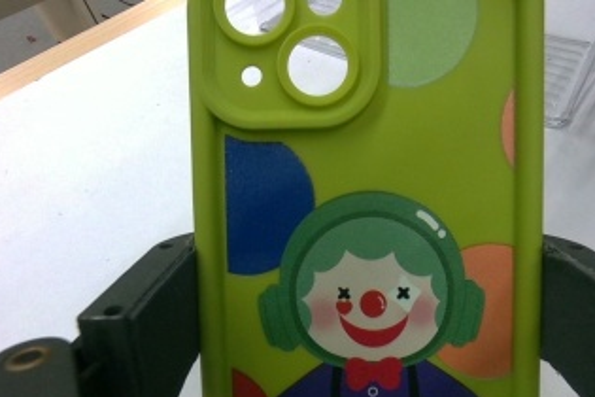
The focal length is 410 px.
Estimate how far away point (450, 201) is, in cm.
8.1
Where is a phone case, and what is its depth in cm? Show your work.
Pixel: (367, 99)
Endpoints: (195, 226), (539, 226)
Size in pixels = 539 - 195 = 344 px
Actual size: about 6.8 cm
Distance from the camera = focal length * actual size / size in pixels = 410 * 6.8 / 344 = 8.1 cm
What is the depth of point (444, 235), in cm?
8.1
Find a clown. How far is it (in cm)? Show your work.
Pixel: (373, 299)
Endpoints: (265, 325), (479, 321)
Size in pixels = sqrt((479 - 265)^2 + (325 - 321)^2) = 214 px
Actual size: about 4.3 cm
Distance from the camera = focal length * actual size / size in pixels = 410 * 4.3 / 214 = 8.2 cm
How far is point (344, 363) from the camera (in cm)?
8.1
